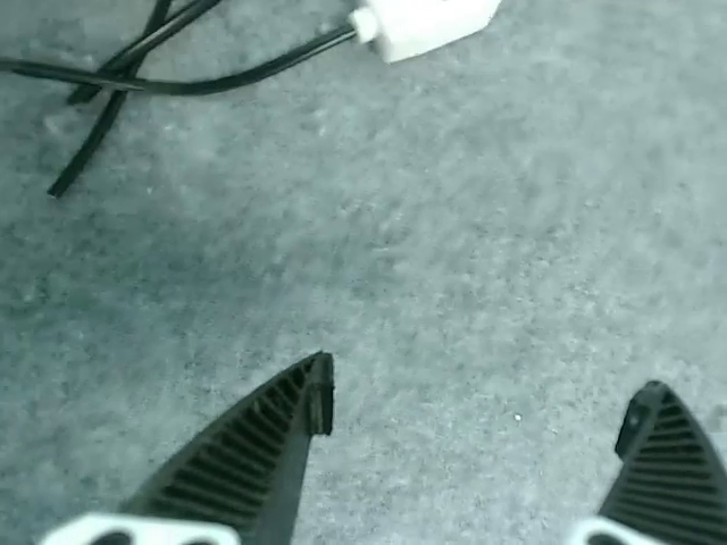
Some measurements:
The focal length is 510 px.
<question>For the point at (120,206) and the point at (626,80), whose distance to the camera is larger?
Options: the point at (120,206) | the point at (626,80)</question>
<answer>the point at (626,80)</answer>
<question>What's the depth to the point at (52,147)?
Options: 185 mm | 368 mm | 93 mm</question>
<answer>185 mm</answer>
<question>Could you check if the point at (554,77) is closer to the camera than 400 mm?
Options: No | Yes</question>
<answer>Yes</answer>
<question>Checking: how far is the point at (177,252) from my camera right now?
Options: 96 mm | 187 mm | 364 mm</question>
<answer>187 mm</answer>
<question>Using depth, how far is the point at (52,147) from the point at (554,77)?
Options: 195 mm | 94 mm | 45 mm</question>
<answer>195 mm</answer>
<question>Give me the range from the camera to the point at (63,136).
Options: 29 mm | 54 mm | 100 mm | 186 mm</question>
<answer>186 mm</answer>
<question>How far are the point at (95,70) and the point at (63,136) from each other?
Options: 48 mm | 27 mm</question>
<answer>27 mm</answer>
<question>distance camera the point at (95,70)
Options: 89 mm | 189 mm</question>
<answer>189 mm</answer>
